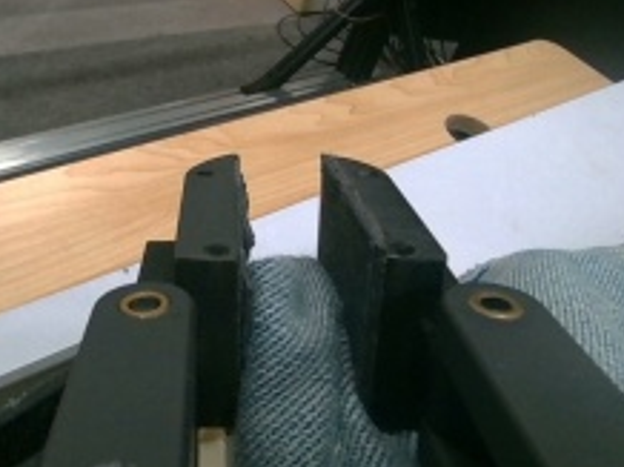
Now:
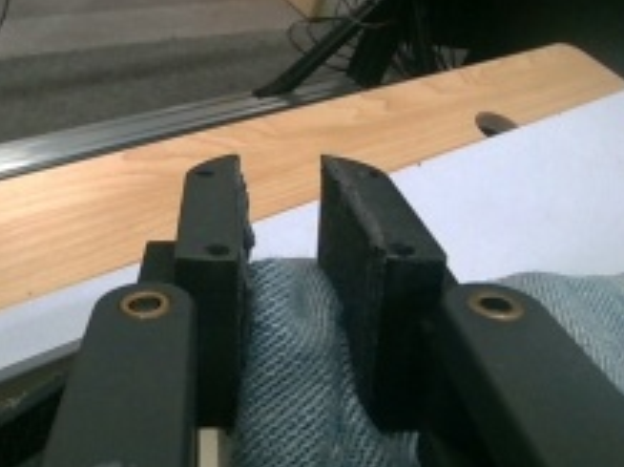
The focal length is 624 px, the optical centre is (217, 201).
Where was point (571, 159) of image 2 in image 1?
[543, 163]
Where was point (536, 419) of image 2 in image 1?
on the gripper
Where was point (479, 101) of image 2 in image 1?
[451, 102]
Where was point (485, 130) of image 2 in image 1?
[455, 133]
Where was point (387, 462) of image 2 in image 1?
on the gripper
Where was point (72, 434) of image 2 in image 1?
on the gripper
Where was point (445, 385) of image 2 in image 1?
on the gripper
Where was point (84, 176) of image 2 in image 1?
[23, 192]
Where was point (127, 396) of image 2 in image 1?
on the gripper
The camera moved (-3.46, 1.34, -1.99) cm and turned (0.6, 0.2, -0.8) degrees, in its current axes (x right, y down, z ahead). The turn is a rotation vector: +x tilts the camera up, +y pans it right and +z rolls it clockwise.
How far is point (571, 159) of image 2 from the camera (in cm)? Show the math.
Match in image 1: (543, 163)
Lens distortion: small
Without the rotation = (543, 163) rotated by (-0.6, -0.2, 0.8) degrees = (541, 174)
Disparity in x = 541 − 571 = -30 px
Pixels from centre = 541 − 217 = 324 px
Depth = (focal length × move right − pixels from centre × move ahead) ÷ disparity = (624 × (-3.46) − 324 × (-1.99)) ÷ (-30) = (-2159.04 − (-644.76)) ÷ (-30) = -1514.28 ÷ (-30) = 50.5 cm
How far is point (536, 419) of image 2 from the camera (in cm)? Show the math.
Match in image 1: it moves with the camera, so can't triangulate
Depth by eye ≈ 5.5 cm
